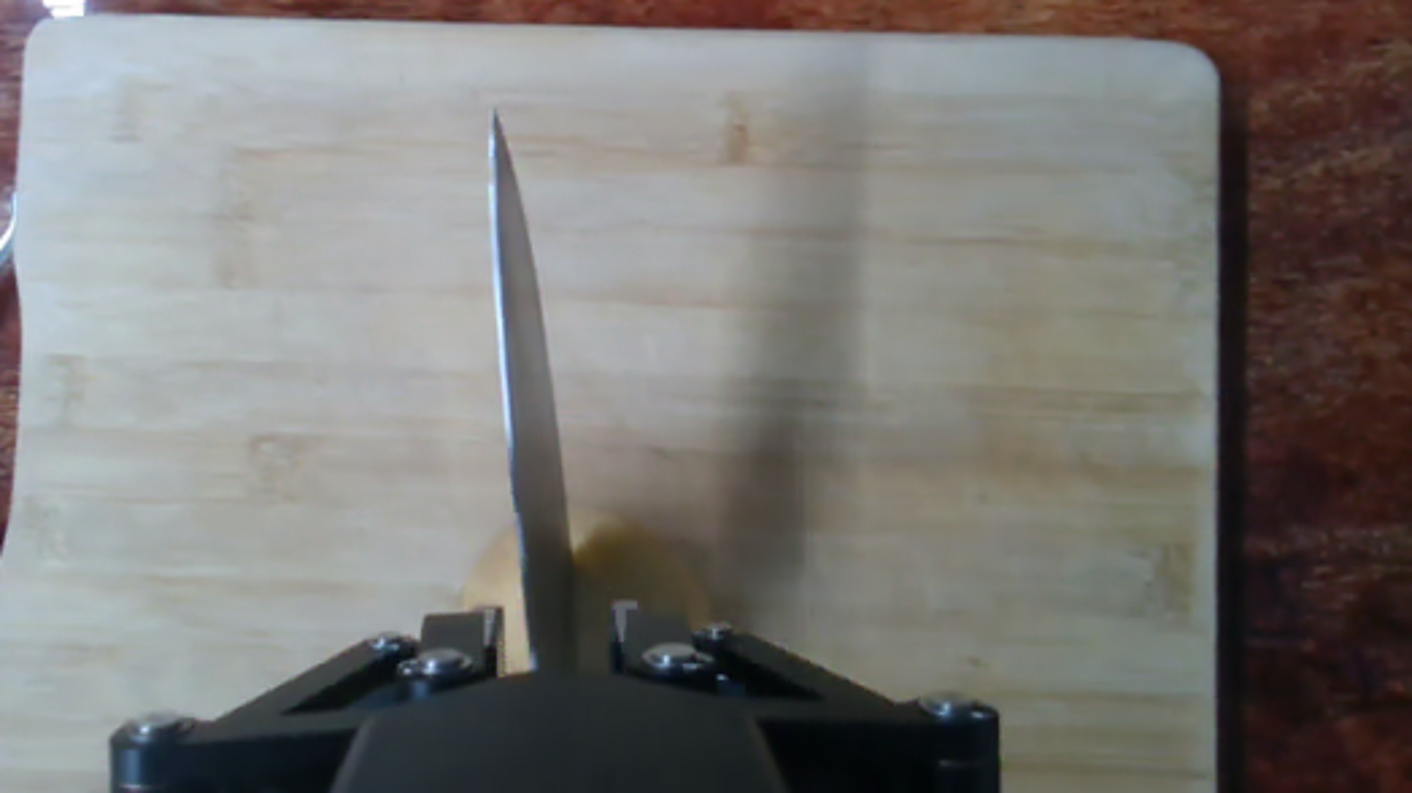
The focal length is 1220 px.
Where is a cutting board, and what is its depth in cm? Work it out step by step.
Position in the image: (876, 225)
Endpoints: (22, 404), (1212, 411)
Size in the image = √((1212 - 22)² + (411 - 404)²) = 1190 px
True size ≈ 32.7 cm
Distance = focal length × true size / size in the image = 1220 × 32.7 / 1190 = 33.5 cm
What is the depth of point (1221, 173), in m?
0.351
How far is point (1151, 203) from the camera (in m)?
0.334
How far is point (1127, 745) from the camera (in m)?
0.328
